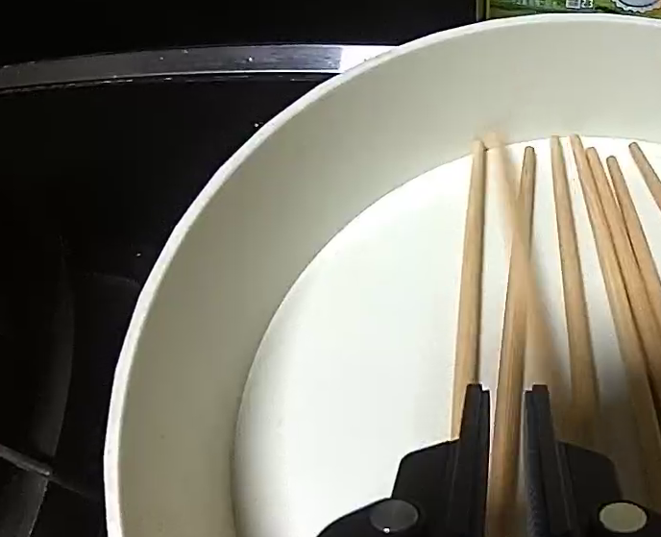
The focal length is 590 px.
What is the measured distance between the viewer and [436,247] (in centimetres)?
21.3

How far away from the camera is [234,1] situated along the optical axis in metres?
0.310

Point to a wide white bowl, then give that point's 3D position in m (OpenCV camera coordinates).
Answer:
(195,282), at (-0.041, 0.004, 0.173)

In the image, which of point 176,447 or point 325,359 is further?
point 325,359

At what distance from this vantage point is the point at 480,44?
0.198 m

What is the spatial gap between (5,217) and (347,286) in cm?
16.7

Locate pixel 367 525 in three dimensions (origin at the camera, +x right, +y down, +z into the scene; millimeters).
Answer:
(4, 36, 78)

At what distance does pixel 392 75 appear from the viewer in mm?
197

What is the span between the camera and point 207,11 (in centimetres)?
32.1

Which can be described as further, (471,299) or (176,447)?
(471,299)

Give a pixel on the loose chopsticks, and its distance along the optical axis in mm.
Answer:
[657, 282], 182 mm

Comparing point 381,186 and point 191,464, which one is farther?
point 381,186

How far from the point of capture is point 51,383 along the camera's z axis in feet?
0.629

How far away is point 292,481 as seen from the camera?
0.588 feet

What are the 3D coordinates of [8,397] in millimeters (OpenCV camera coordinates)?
(-120, 45, 188)

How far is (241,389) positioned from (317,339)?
32mm

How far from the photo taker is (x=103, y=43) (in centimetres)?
36.3

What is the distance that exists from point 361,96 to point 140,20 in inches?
8.59

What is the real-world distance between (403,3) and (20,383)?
248 millimetres
